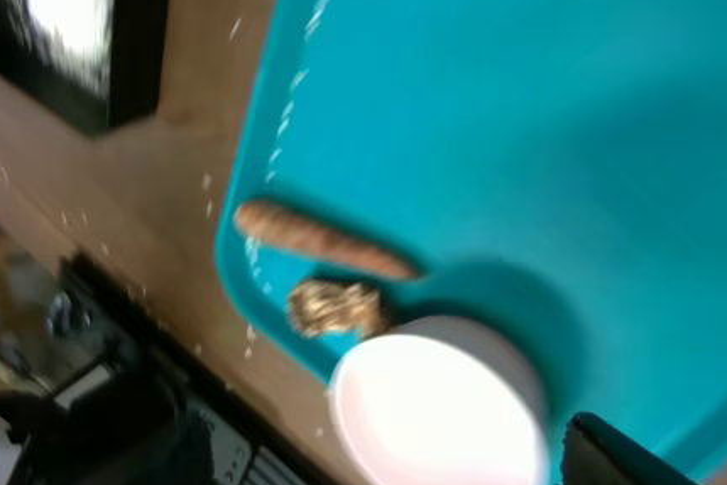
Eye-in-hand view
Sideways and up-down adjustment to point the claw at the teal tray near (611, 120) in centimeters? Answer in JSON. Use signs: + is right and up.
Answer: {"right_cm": 9.6, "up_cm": 2.0}
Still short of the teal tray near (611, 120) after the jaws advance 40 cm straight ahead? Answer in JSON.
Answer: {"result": false}
